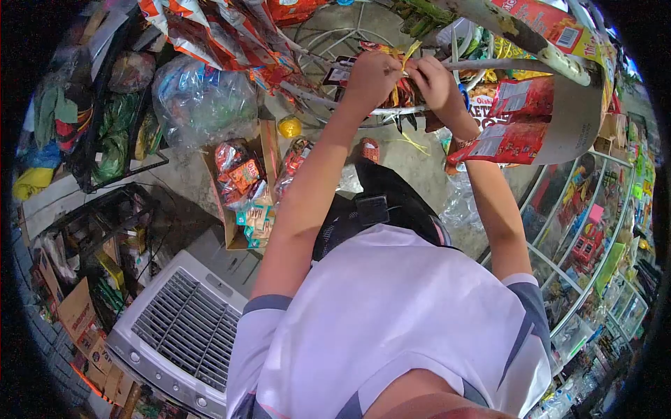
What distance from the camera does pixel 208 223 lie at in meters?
1.402

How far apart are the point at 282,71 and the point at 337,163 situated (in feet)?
0.811

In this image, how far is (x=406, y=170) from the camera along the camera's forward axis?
1254mm

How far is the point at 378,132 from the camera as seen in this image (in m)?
1.212

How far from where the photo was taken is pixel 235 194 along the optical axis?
1.071 metres

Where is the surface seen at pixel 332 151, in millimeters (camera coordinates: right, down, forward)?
(-10, -97, 308)

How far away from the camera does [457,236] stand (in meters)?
1.568

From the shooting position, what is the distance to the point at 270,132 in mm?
1070

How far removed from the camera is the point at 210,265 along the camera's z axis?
1.048 metres

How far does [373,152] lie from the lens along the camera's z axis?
123.0cm

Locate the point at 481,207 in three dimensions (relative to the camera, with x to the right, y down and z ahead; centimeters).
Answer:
(24.7, -1.5, 31.6)

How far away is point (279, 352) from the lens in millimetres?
157

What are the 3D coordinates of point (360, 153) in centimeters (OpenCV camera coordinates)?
(12.5, -38.1, 125.3)

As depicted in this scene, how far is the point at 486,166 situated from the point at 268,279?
0.369 metres
